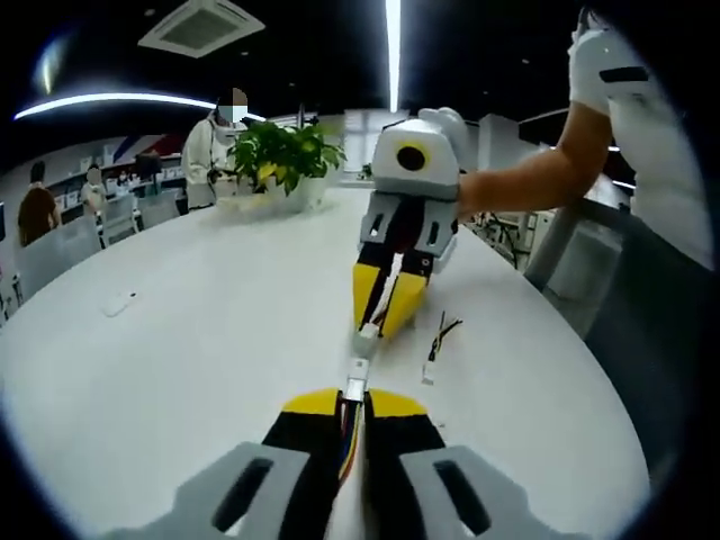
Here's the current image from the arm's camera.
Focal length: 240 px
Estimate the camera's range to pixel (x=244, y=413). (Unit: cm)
12.1
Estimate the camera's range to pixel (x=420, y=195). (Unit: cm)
19.7
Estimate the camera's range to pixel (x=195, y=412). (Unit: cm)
11.2
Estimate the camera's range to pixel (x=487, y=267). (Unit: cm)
35.9
